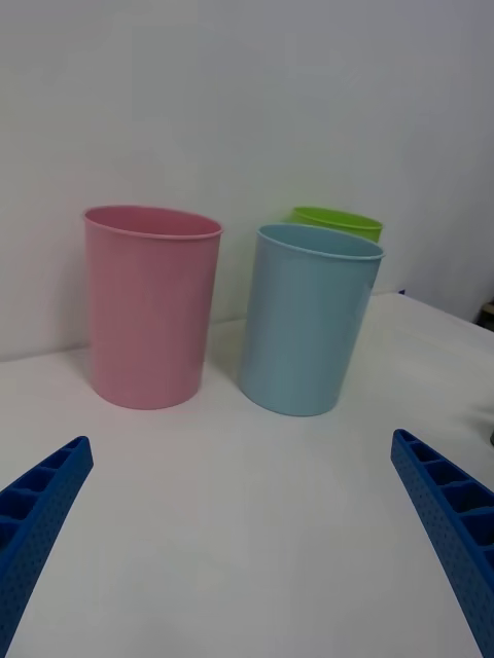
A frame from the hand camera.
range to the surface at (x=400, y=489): 0.41 m
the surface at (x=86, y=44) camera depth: 0.43 m
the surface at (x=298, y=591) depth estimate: 0.31 m
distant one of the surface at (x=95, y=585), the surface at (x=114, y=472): the surface at (x=114, y=472)
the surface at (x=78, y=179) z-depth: 0.49 m
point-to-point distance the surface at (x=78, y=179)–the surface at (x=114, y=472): 0.35 m
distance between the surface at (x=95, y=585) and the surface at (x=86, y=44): 0.52 m
